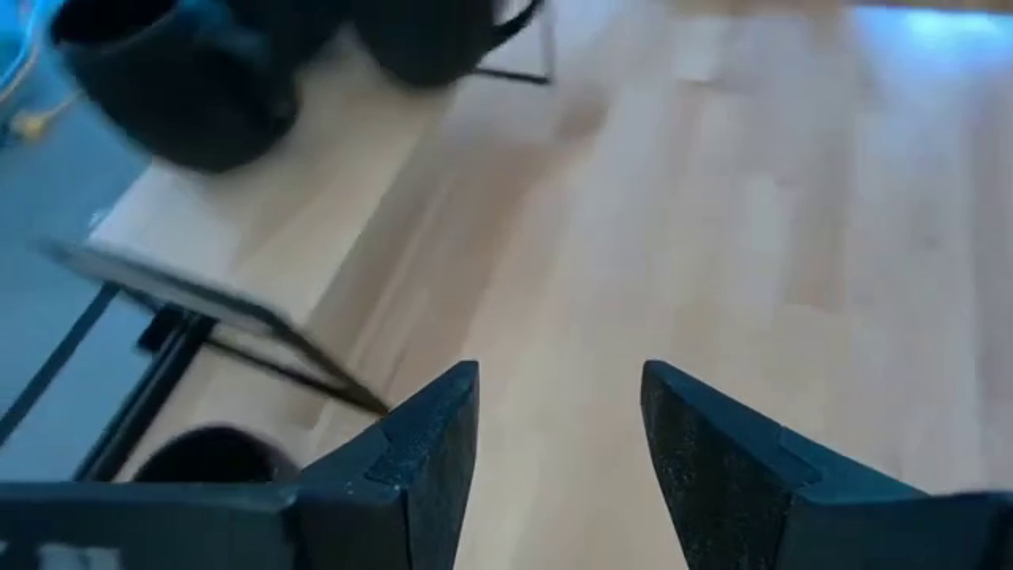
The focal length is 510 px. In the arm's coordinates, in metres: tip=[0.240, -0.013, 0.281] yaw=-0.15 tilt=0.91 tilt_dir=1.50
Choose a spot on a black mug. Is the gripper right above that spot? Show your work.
Black mug: at (181, 73)
Spot straight below the gripper: (568, 539)
Gap right in the picture ≈ -0.195 m
Gap up in the picture ≈ 0.204 m
Picture right, in the arm's axes = (cos(yaw), sin(yaw)) = (cos(-0.15), sin(-0.15)) = (0.989, -0.149)
Picture up, in the arm's axes = (-sin(yaw), cos(yaw)) = (0.149, 0.989)
Move = gap right * picture right + gap up * picture up = -0.195 * (0.989, -0.149) + 0.204 * (0.149, 0.989) = (-0.162, 0.231) m
Target = tip + move = (0.240, -0.013) + (-0.162, 0.231) = (0.078, 0.218) m
Length of the move = sqrt((-0.162)^2 + 0.231^2) = 0.282 m
Lined up (within 0.02 m)? 0.282 >= 0.02, so no
